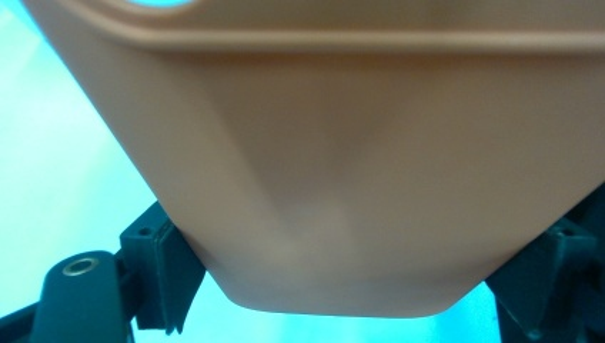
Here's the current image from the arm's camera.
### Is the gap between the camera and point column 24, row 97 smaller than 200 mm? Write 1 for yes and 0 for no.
0

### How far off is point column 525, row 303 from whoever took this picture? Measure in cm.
Approximately 6.9 cm

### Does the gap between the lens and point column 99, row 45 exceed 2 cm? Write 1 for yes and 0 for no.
1

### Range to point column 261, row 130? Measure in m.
Approximately 0.046 m

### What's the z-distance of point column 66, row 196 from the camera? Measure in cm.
Approximately 20.7 cm

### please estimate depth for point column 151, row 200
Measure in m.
Approximately 0.203 m

